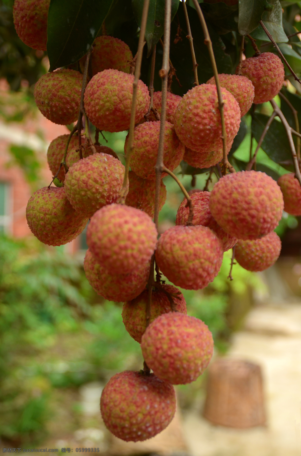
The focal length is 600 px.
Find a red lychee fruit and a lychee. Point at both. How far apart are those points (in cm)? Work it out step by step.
Red lychee fruit: pixel (246, 204), depth ~ 27.6 cm
Lychee: pixel (137, 405), depth ~ 28.1 cm
Offset across the image ~ 10.6 cm
Depth offset = 28.1 - 27.6 = 0.5 cm
Total distance = sqrt(offset across the image**2 + depth offset**2) = sqrt(10.6**2 + 0.5**2) = 10.6 cm
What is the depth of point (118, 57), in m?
0.354
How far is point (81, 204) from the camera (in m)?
0.304
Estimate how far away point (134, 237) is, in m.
0.257
